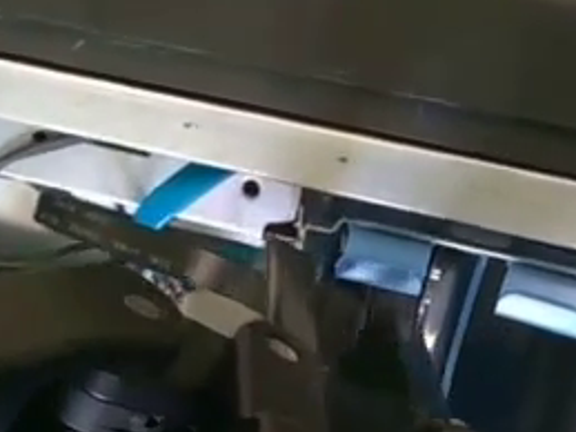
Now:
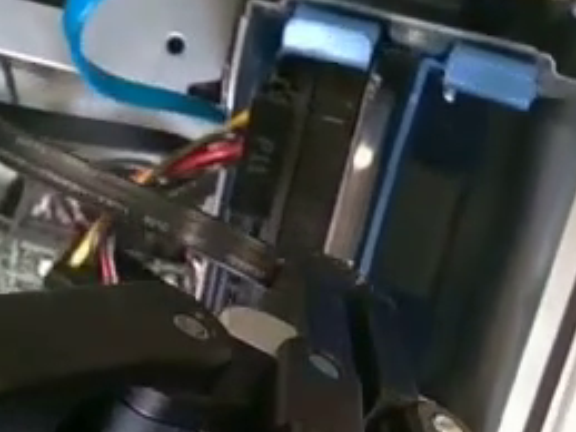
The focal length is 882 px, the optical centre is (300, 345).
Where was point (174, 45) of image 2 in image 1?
[249, 188]
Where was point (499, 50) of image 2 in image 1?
[553, 271]
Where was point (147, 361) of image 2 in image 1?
on the gripper
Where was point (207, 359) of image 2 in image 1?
on the gripper
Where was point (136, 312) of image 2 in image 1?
on the gripper
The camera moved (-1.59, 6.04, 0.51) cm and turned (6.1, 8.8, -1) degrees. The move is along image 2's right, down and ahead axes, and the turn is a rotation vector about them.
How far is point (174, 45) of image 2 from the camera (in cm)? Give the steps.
In image 1: (249, 188)
Lens distortion: small
Without the rotation = (249, 188) rotated by (-6.1, -8.8, 1) degrees = (114, 279)
Shift in y = 279 - 45 = 234 px
Pixels from centre = 279 - 345 = -66 px
Depth = (focal length * move down - pixels from centre * move ahead) / shift = (882 * 6.04 - (-66) * 0.51) / 234 = (5327.28 - (-33.66)) / 234 = 5360.94 / 234 = 22.9 cm
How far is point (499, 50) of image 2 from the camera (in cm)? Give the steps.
In image 1: (553, 271)
Lens distortion: small
Without the rotation = (553, 271) rotated by (-6.1, -8.8, 1) degrees = (411, 369)
Shift in y = 369 - 50 = 319 px
Pixels from centre = 369 - 345 = 24 px
Depth = (focal length * move down - pixels from centre * move ahead) / shift = (882 * 6.04 - 24 * 0.51) / 319 = (5327.28 - 12.24) / 319 = 5315.04 / 319 = 16.7 cm
